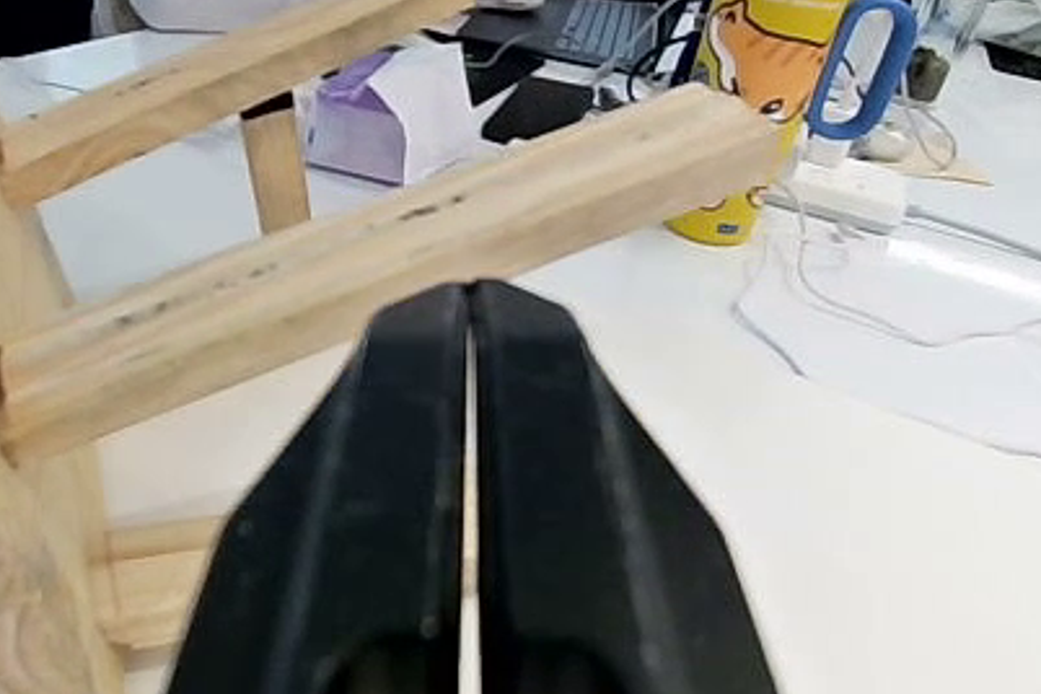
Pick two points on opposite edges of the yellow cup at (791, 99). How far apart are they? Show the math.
Physical size ≈ 12.8 cm
Edges: (694, 75), (875, 120)
Size in the image = sqrt((875 - 694)^2 + (120 - 75)^2) = 187 px
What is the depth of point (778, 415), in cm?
41.7
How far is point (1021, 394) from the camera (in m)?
0.459
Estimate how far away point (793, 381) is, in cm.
44.6
